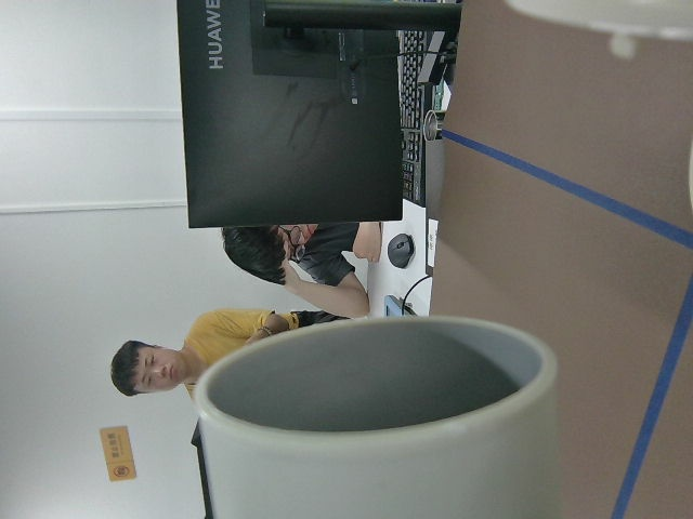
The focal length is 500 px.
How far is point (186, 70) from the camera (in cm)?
67.7
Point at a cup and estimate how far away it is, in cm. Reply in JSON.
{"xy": [409, 416], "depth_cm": 15.3}
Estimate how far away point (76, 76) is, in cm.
221.9
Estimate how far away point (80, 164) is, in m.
2.35
